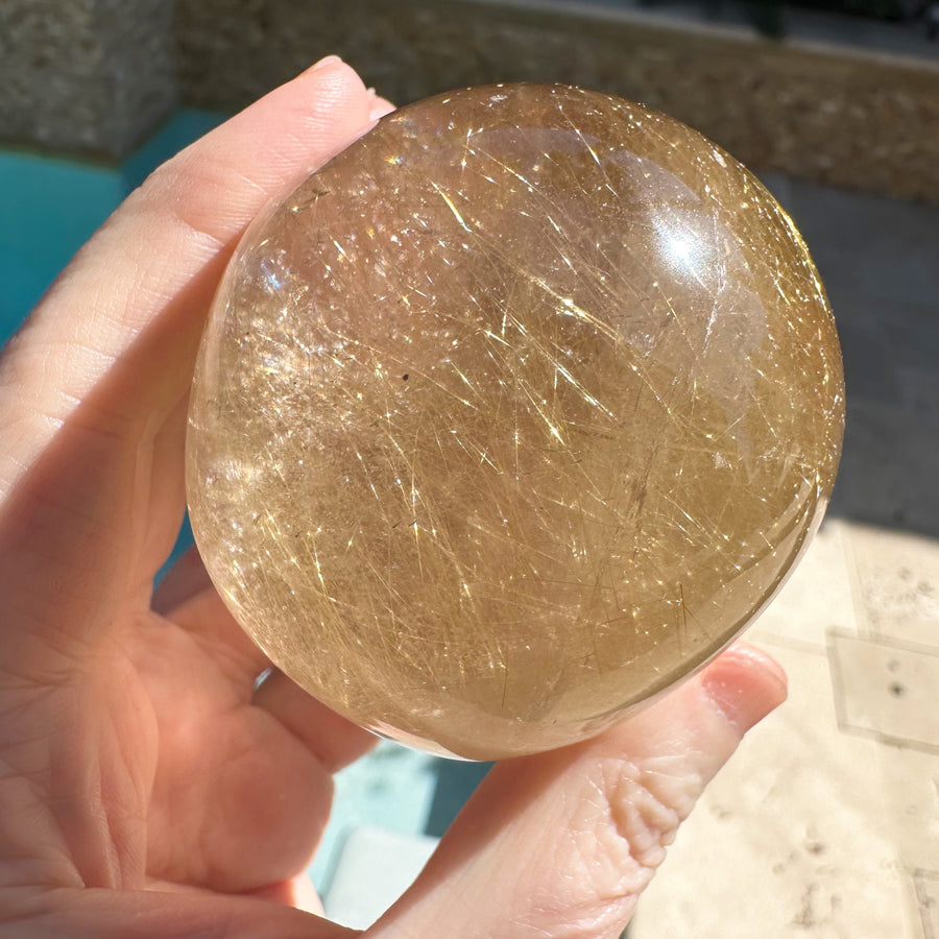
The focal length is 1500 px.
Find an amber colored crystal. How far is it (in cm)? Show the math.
Position in the image: (511, 418)
Edge pixels: (292, 674), (730, 158)
Apparent size = √((730 − 292)² + (674 − 158)²) = 677 px
Actual size ≈ 6.8 cm
Depth = focal length × actual size ÷ apparent size = 1500 × 6.8 ÷ 677 = 15.1 cm
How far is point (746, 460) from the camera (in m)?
0.150
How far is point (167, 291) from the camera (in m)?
0.177
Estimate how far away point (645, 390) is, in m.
0.148
